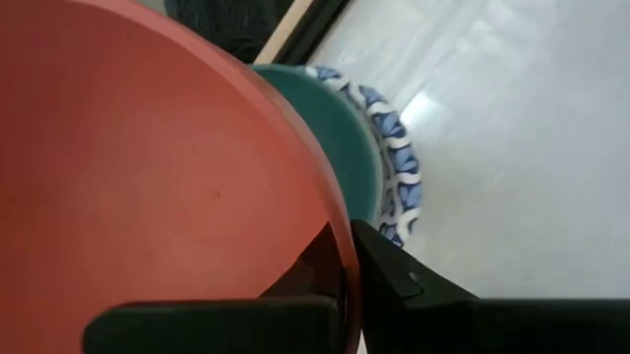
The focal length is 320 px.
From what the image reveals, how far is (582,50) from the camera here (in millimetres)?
225

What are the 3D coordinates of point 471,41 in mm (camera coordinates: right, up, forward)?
(120, 110, 248)

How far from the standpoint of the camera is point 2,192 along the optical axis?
0.118 m

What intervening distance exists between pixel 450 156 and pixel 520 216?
0.221 ft

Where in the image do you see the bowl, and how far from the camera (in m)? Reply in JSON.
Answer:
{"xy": [217, 197], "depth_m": 0.123}

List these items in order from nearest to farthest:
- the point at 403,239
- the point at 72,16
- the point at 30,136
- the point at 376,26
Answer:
the point at 72,16
the point at 30,136
the point at 403,239
the point at 376,26

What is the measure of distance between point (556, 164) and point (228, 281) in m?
0.239

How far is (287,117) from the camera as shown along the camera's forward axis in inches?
2.88

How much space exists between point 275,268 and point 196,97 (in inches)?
2.62

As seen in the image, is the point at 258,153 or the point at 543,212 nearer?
the point at 258,153

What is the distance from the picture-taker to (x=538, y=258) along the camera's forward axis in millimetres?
234

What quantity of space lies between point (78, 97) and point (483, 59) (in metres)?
0.260

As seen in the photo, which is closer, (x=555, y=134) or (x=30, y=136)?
(x=30, y=136)

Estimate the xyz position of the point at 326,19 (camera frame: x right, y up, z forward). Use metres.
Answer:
(0.007, 0.138, 0.271)

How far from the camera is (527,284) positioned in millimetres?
236

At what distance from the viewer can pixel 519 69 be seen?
9.35 inches

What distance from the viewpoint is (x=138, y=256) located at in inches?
5.27

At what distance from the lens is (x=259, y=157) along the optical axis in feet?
0.359
